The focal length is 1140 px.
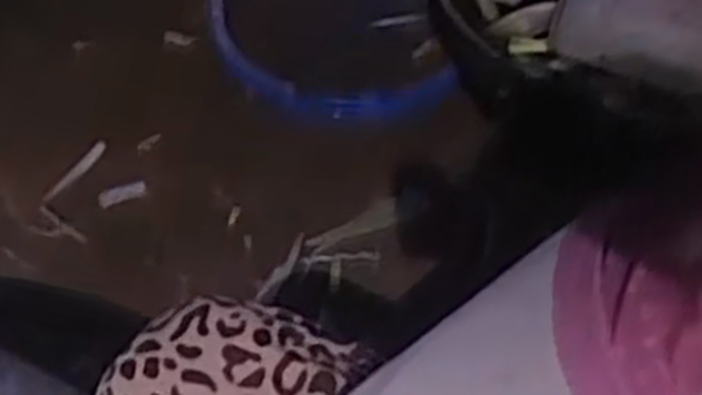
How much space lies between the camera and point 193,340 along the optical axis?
1.606 ft

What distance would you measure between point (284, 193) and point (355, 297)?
0.494 ft

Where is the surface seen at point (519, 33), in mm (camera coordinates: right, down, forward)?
(152, -149, 1045)

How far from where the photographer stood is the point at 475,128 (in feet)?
3.741

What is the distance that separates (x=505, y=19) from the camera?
3.505 ft

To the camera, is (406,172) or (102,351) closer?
(102,351)

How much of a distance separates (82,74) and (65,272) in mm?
247

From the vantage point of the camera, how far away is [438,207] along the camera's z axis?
3.368 feet

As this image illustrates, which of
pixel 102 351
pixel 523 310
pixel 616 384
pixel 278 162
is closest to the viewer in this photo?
pixel 616 384

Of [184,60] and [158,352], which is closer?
[158,352]

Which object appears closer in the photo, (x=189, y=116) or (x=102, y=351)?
(x=102, y=351)

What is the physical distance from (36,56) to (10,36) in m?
0.033

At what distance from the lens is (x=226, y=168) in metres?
1.084

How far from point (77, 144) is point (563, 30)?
0.459m

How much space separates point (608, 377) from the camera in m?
0.327

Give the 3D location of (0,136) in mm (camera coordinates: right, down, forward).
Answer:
(-329, -57, 1055)

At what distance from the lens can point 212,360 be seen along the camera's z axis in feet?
1.591

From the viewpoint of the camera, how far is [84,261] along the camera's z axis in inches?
38.56

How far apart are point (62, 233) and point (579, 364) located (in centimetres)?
73.4

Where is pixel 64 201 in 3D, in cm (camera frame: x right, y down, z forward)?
(-26.1, 0.4, 102.6)

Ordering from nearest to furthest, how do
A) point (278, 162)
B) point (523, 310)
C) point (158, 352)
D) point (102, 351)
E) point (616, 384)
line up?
point (616, 384) → point (523, 310) → point (158, 352) → point (102, 351) → point (278, 162)

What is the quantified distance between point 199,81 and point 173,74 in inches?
1.14

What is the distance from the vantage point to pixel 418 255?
1.000 m
